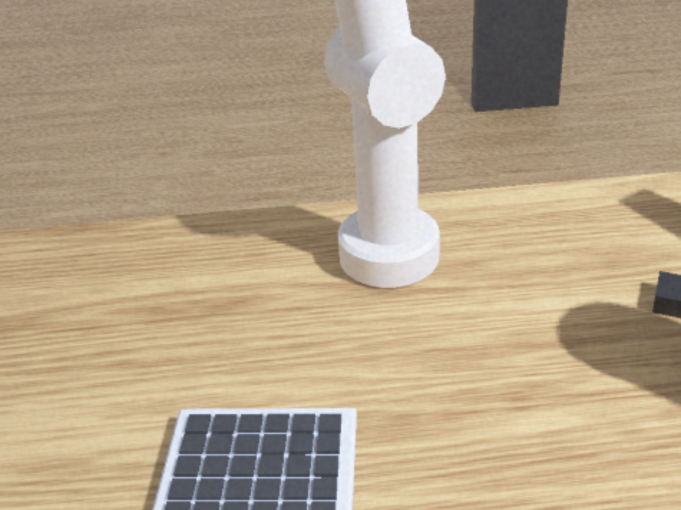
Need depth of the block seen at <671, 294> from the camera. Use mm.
726 millimetres
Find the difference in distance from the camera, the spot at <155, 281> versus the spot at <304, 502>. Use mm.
225 millimetres
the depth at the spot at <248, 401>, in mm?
682 millimetres
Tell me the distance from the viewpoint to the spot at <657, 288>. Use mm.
733 millimetres
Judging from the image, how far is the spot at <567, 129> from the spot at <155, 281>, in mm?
2171 millimetres
